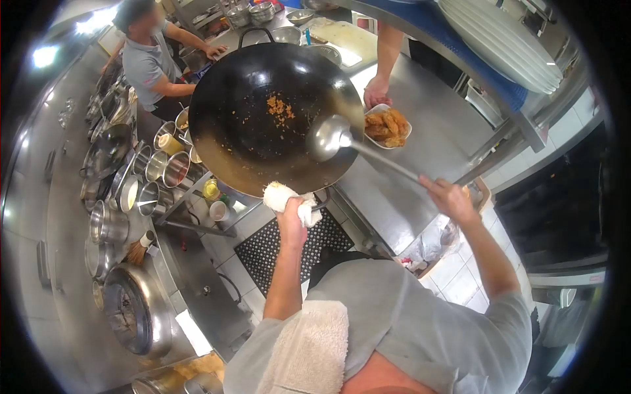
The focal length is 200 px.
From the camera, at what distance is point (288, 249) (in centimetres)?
40.0

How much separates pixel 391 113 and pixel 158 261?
1.03m

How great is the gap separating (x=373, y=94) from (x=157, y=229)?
1.04 m

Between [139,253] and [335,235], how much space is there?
1190 millimetres

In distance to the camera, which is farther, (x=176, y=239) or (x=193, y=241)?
(x=193, y=241)

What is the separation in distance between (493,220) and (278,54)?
6.033 ft

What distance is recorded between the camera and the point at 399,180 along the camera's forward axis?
1.848 ft

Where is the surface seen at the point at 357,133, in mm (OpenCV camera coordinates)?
(140, -179, 516)

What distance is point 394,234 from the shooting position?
532 millimetres

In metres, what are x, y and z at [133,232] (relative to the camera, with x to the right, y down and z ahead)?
(-0.880, 0.168, 0.734)

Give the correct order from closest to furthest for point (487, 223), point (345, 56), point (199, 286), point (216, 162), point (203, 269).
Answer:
point (216, 162), point (345, 56), point (199, 286), point (203, 269), point (487, 223)

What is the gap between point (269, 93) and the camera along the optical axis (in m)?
0.53

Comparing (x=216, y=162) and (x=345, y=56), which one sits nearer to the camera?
(x=216, y=162)

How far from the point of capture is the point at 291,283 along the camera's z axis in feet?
1.32

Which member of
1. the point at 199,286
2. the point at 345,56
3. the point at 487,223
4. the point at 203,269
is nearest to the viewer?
the point at 345,56

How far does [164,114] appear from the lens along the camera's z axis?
0.94 metres

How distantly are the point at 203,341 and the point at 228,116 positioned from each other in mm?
785

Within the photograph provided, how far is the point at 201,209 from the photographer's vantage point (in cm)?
157.4

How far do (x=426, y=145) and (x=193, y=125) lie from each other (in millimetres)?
692

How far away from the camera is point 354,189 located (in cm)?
58.0

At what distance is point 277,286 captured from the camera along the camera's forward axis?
40.2 cm

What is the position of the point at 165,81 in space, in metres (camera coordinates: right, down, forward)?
(-0.739, -0.621, 0.729)

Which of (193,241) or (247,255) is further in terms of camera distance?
(247,255)
